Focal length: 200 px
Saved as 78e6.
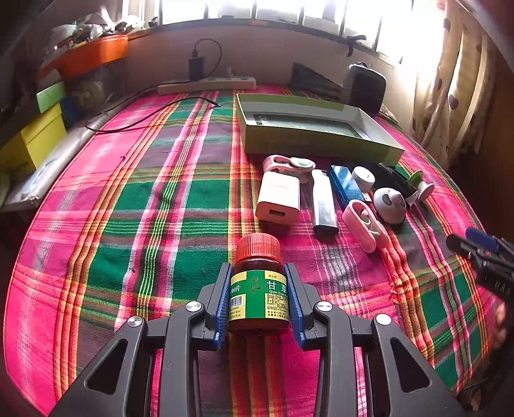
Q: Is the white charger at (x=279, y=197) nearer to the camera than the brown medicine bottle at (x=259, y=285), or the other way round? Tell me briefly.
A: The brown medicine bottle is nearer.
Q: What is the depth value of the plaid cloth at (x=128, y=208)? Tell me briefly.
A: 15.5 cm.
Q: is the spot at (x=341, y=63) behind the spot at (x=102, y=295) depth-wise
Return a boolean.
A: True
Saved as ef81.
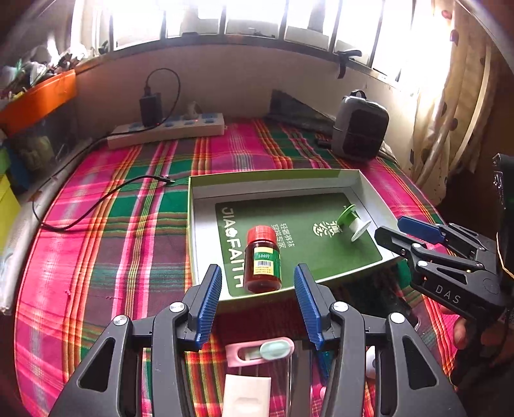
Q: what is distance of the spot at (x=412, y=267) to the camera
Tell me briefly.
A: Close to 10.5 cm.
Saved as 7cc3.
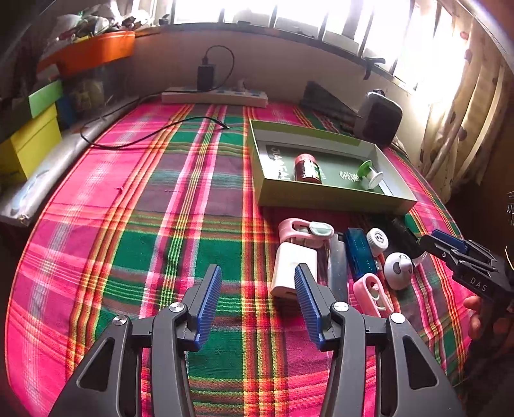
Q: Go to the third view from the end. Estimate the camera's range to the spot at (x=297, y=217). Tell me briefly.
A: The camera is 15.0 cm from the spot at (x=297, y=217).
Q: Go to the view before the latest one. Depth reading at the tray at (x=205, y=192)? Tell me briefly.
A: Roughly 23.5 cm.
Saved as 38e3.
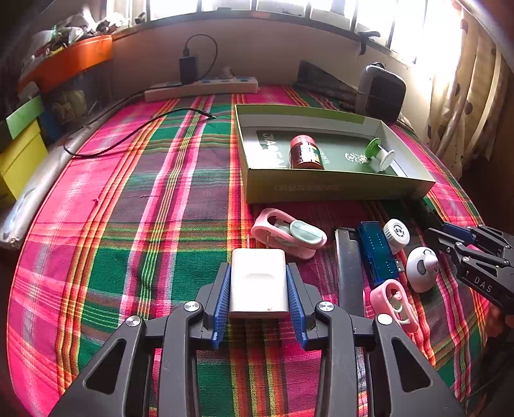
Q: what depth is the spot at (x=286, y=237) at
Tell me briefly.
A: Roughly 12.6 cm.
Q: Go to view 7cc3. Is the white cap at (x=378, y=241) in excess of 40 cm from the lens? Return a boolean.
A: False
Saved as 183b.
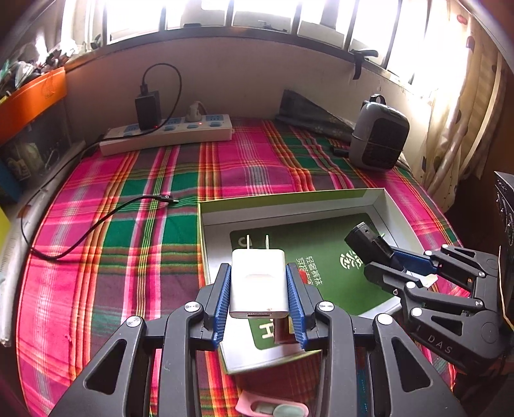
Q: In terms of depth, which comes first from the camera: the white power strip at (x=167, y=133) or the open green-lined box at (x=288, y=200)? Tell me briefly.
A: Closer: the open green-lined box
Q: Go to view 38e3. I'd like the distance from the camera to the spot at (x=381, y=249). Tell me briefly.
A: 13.2 cm, roughly.
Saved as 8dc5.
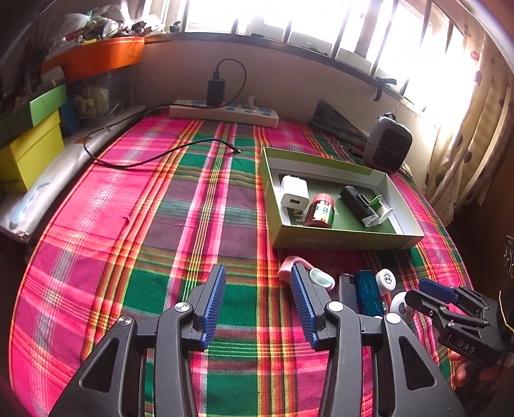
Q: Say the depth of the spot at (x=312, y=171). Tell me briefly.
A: About 30.0 cm.
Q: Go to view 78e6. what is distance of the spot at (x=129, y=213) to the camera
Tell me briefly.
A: Maybe 15.2 cm.
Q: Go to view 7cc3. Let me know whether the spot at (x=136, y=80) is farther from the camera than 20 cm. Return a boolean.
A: True
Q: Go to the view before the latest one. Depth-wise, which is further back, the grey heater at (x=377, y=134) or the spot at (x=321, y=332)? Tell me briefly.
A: The grey heater at (x=377, y=134) is more distant.
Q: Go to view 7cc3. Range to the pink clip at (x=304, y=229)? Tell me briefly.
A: Close to 17.3 cm.
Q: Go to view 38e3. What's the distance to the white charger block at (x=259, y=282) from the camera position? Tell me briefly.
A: The depth is 10.5 cm.
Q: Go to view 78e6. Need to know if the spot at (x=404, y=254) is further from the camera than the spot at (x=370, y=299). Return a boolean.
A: True
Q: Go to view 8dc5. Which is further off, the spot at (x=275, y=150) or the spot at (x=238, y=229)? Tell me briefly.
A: The spot at (x=275, y=150) is the farther one.
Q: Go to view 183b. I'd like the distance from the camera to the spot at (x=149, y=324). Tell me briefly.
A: It's 6.7 cm away.
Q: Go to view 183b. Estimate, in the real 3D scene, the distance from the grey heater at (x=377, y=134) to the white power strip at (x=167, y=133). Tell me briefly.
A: 36.5 cm
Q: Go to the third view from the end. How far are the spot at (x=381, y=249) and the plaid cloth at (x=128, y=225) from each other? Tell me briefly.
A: 20.9 cm or so.
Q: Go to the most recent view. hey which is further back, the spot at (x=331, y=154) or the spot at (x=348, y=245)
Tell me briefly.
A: The more distant is the spot at (x=331, y=154).
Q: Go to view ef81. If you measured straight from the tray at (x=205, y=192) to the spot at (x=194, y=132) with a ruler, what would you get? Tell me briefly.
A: approx 19.4 cm
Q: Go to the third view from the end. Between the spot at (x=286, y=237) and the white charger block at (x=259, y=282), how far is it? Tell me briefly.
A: Best guess: 3.6 cm.
